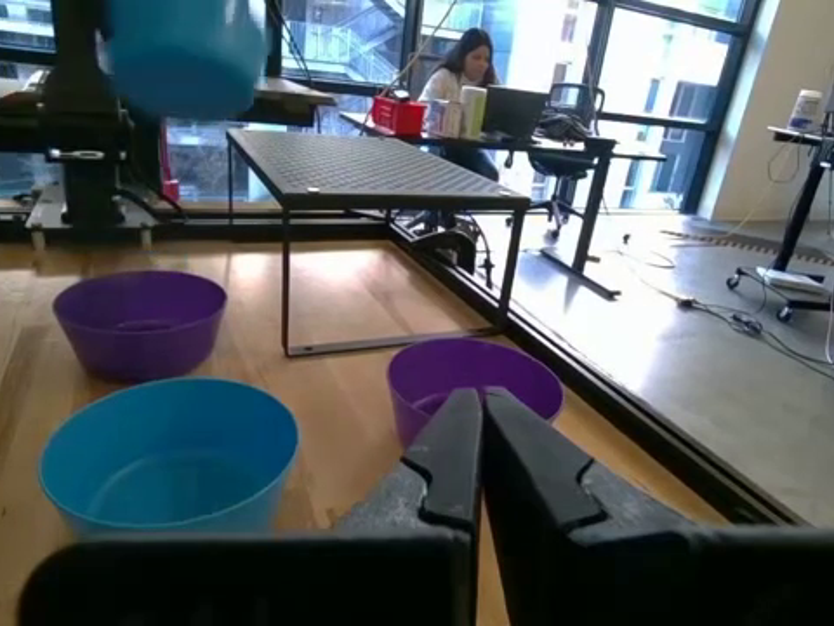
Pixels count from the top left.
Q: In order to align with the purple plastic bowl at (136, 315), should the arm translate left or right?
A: I'm going with left.
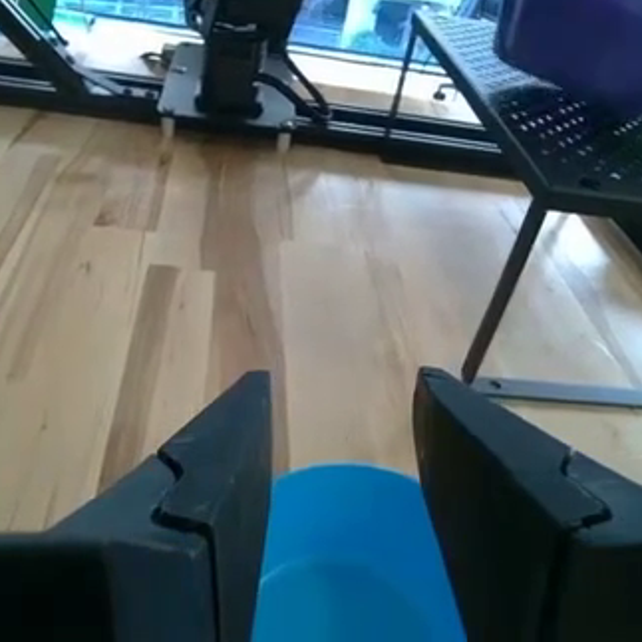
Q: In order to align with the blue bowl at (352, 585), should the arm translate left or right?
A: I'm going with right.
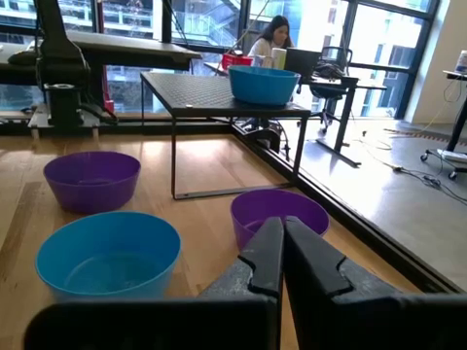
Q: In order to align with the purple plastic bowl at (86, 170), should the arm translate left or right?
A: I'm going with left.
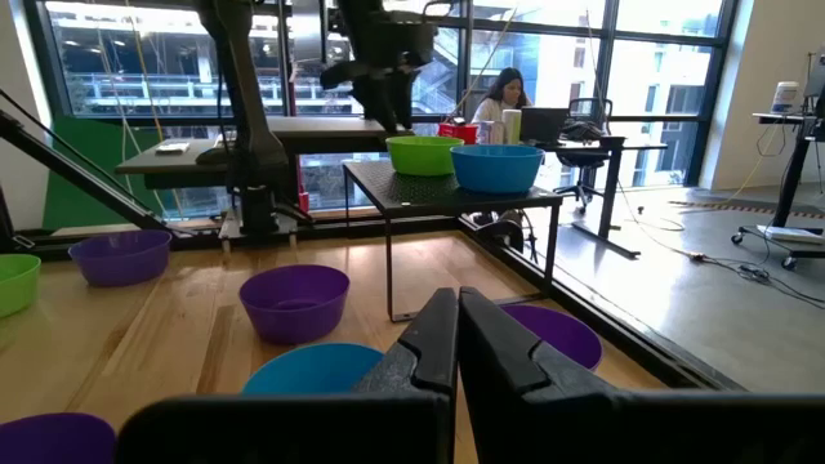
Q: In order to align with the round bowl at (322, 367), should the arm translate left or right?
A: I'm going with left.
